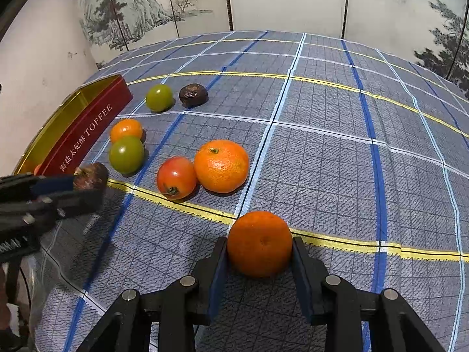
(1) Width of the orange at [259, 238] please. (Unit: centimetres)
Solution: 3.5 cm
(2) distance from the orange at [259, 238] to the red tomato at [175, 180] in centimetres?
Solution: 7.2 cm
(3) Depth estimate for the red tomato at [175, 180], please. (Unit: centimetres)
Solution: 13.1 cm
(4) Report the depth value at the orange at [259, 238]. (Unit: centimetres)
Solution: 10.2 cm
